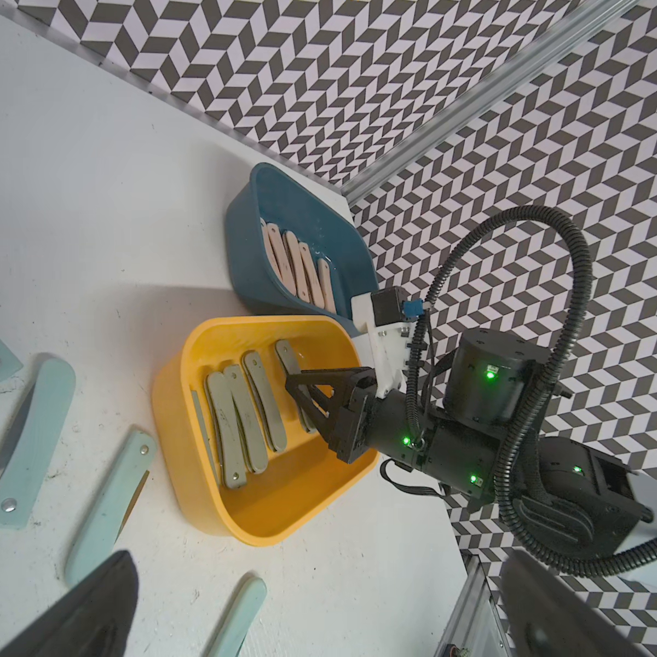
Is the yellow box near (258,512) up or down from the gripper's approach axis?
down
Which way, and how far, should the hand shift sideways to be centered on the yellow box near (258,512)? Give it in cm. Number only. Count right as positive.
-3.9
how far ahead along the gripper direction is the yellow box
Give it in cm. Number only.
16.9
